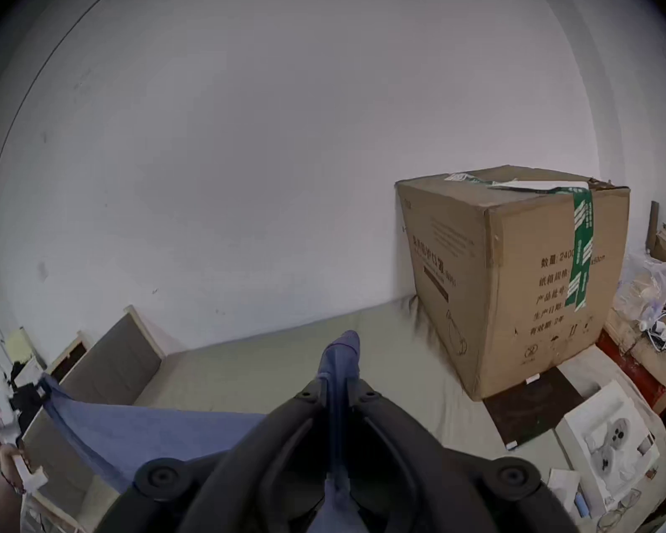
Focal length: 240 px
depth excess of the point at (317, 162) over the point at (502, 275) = 49.9 cm.
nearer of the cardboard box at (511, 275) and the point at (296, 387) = The cardboard box at (511, 275).
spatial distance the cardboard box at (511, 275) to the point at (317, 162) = 74.5 cm.
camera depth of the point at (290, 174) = 86.1 cm.
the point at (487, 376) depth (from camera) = 44.8 cm.
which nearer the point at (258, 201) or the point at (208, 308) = The point at (258, 201).
